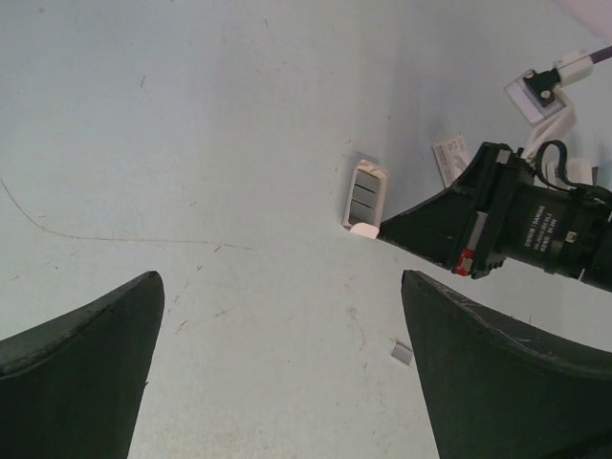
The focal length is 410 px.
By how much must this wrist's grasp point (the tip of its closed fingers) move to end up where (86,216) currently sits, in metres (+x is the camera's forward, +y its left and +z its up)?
(0.105, 0.131, 0.026)

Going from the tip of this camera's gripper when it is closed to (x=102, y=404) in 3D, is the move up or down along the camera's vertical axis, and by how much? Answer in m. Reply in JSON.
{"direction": "down", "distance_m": 0.025}

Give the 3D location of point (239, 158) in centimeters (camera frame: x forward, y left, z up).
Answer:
(31.4, 5.1, 5.5)

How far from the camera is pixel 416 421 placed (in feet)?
1.331

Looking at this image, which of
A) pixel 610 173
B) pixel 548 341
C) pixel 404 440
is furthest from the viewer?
pixel 610 173

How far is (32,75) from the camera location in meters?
0.240

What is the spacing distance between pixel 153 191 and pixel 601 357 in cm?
26.1

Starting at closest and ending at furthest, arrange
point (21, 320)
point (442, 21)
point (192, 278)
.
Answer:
point (21, 320), point (192, 278), point (442, 21)

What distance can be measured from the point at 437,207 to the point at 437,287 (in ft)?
0.730

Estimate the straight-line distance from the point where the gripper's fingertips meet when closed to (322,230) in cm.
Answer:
20.6

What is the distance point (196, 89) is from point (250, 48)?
2.35 inches

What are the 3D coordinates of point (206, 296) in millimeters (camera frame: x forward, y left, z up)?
(295, 73, -49)

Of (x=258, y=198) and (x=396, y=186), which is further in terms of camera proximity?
(x=396, y=186)

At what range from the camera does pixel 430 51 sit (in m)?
0.436

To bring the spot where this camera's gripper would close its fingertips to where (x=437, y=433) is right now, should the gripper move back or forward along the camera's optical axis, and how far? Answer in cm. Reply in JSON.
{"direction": "back", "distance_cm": 3.1}

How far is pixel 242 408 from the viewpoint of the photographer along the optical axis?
307 millimetres

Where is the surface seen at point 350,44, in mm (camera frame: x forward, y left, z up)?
(377, -40, 169)

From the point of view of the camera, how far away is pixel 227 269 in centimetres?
30.5

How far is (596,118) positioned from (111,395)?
0.745 m

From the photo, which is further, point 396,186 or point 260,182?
point 396,186

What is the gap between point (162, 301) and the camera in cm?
14.7

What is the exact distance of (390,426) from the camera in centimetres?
38.7

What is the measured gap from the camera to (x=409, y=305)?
0.143 meters

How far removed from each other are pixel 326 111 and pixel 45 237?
23.8 cm

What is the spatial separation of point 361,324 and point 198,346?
0.151 meters

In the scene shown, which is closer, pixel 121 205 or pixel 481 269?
pixel 121 205

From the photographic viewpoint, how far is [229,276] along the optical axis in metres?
0.306
